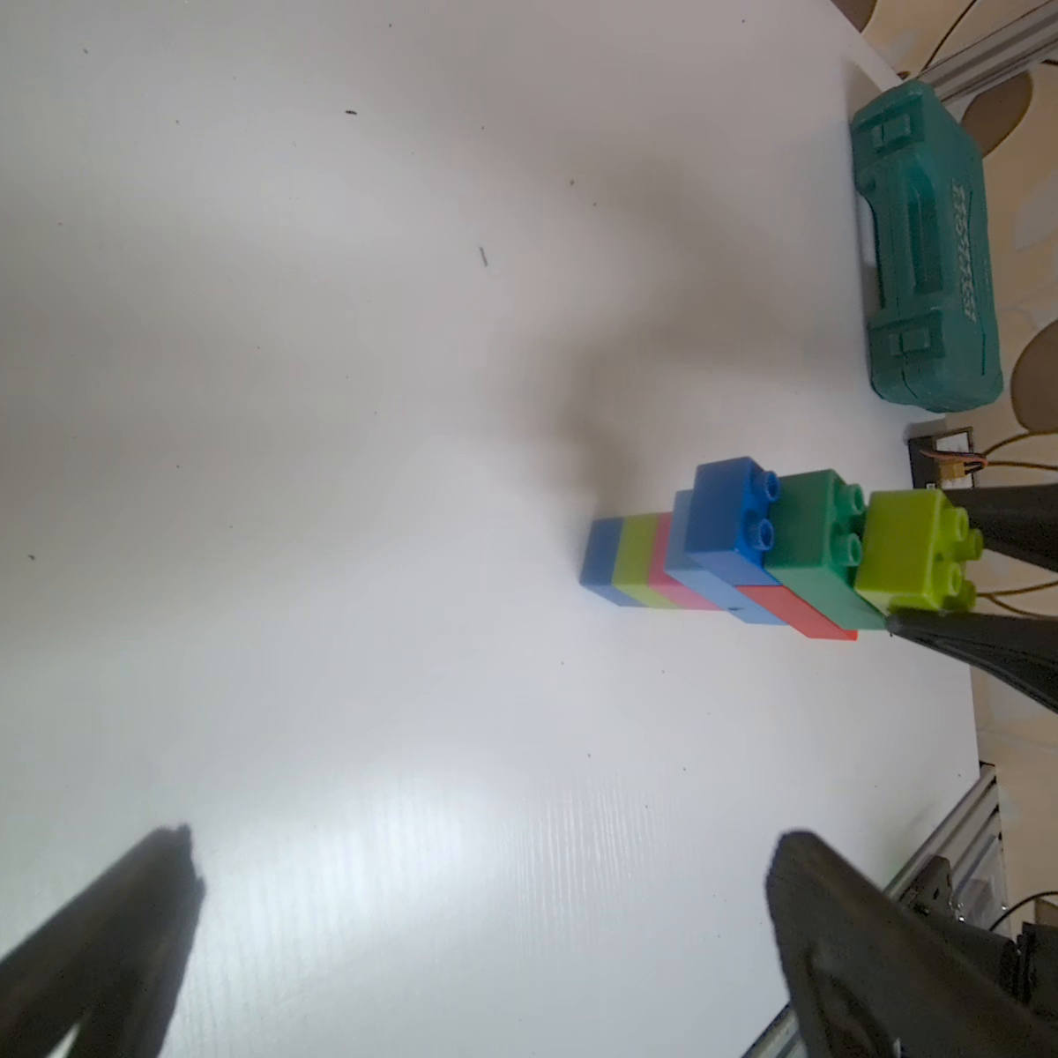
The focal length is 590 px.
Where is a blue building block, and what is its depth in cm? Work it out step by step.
Pixel: (730, 534)
Endpoints: (730, 459), (730, 584)
Apparent size = 584 - 459 = 125 px
Real size: about 4.3 cm
Depth = focal length * real size / apparent size = 590 * 4.3 / 125 = 20.3 cm
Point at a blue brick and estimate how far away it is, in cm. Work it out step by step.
Pixel: (607, 531)
Endpoints: (595, 521), (613, 602)
Apparent size = sqrt((613 - 595)^2 + (602 - 521)^2) = 83 px
Real size: about 3.7 cm
Depth = focal length * real size / apparent size = 590 * 3.7 / 83 = 26.3 cm
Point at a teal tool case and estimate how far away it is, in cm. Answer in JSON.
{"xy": [919, 178], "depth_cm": 49.1}
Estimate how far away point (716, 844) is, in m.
0.33
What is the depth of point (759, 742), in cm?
36.3
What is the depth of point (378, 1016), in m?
0.20
